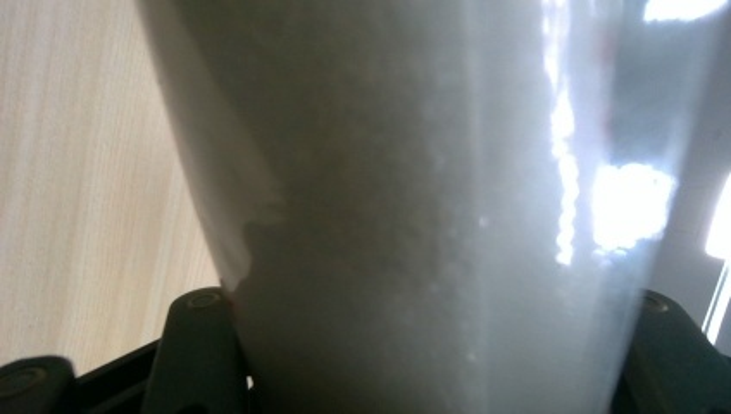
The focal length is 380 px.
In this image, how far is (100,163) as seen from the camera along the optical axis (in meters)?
0.181

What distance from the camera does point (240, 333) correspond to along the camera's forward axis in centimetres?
6.9

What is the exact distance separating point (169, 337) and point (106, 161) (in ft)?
0.519

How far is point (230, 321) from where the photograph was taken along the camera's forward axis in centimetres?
7.2

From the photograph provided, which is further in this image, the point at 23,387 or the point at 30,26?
the point at 30,26

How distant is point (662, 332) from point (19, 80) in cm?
21.2

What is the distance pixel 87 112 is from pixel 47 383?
0.504ft

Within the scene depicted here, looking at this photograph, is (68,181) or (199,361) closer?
(199,361)

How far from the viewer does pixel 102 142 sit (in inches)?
7.07

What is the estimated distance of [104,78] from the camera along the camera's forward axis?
17.2 cm

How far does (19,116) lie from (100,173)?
43 millimetres

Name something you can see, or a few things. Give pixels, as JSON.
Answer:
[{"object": "bag", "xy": [431, 207]}]

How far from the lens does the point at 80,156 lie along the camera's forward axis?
0.171 meters

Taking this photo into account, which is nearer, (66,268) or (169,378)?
(169,378)

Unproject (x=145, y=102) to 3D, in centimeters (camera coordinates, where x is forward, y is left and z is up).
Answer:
(19.6, 11.5, 5.5)

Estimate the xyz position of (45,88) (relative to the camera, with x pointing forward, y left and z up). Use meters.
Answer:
(0.151, 0.129, 0.048)

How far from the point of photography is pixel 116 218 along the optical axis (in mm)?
197

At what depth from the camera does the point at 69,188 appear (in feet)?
0.557
